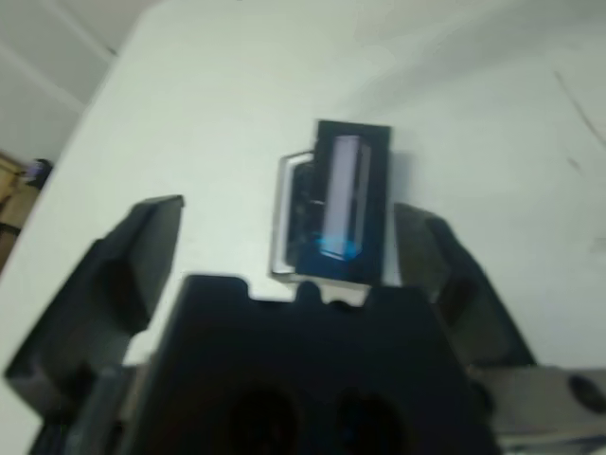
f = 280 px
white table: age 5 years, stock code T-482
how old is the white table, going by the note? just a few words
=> 5 years
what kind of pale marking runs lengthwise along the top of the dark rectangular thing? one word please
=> stripe
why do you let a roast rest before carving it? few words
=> so it keeps its juices
Straight-line distance, point (528,146) to the spot @ (345,204)? [centimetres] Number only.
=> 11.8
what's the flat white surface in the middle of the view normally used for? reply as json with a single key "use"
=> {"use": "putting things on"}
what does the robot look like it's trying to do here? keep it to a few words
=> pick up a small dark item
